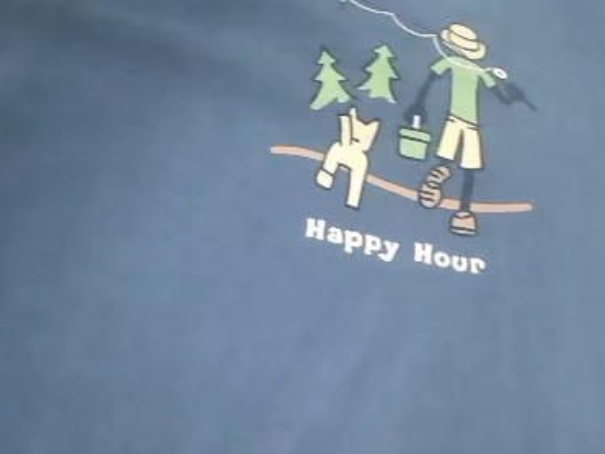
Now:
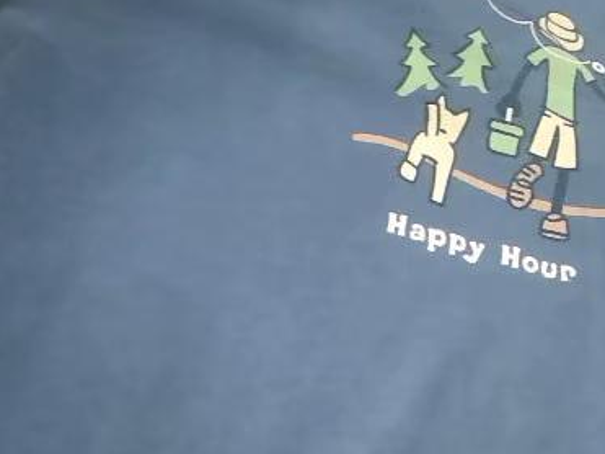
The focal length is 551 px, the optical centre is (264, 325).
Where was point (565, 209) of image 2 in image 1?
[472, 207]
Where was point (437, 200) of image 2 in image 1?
[353, 204]
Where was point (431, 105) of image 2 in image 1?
[343, 116]
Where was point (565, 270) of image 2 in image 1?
[474, 263]
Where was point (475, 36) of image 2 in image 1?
[381, 51]
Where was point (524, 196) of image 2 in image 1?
[434, 197]
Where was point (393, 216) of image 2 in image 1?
[312, 221]
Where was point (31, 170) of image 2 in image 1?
out of view
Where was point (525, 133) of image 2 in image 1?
[432, 138]
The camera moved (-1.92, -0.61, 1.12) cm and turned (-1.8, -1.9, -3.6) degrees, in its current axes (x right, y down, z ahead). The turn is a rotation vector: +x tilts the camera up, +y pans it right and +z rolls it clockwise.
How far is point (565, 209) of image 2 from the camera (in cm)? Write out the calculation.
In image 1: (472, 207)
Lens distortion: small
Without the rotation = (472, 207) rotated by (1.8, 1.9, 3.6) degrees = (502, 201)
Disparity in x = 502 - 565 = -63 px
Pixels from centre = 502 - 264 = 238 px
Depth = (focal length * move right - pixels from centre * move ahead) / disparity = (551 * (-1.92) - 238 * 1.12) / (-63) = (-1057.92 - 266.56) / (-63) = -1324.48 / (-63) = 21.0 cm
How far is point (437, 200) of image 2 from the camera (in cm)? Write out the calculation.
In image 1: (353, 204)
Lens distortion: small
Without the rotation = (353, 204) rotated by (1.8, 1.9, 3.6) degrees = (381, 191)
Disparity in x = 381 - 437 = -56 px
Pixels from centre = 381 - 264 = 117 px
Depth = (focal length * move right - pixels from centre * move ahead) / disparity = (551 * (-1.92) - 117 * 1.12) / (-56) = (-1057.92 - 131.04) / (-56) = -1188.96 / (-56) = 21.2 cm
